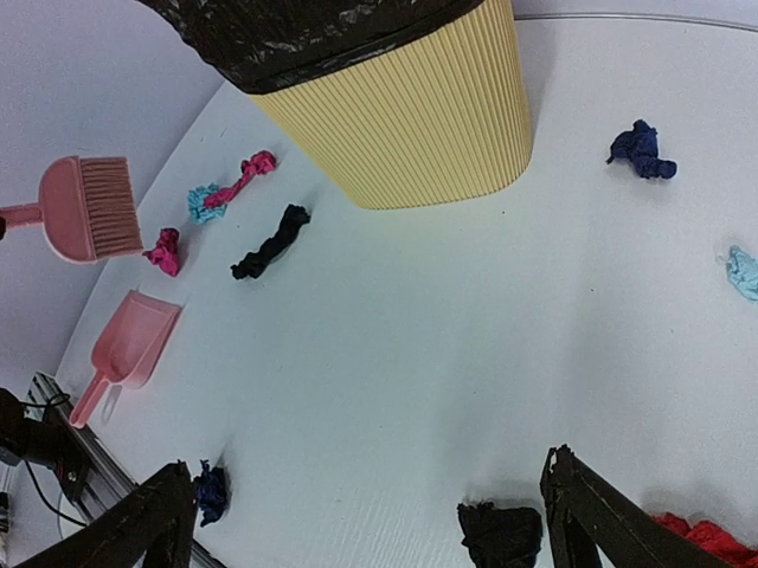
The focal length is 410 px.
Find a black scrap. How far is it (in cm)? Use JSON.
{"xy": [251, 266], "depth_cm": 41.2}
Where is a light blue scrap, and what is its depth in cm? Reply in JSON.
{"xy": [201, 215], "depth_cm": 51.7}
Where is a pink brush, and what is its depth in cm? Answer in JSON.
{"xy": [85, 210], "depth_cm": 34.8}
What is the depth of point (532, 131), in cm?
35.1
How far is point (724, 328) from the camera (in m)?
0.20
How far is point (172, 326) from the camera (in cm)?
45.4
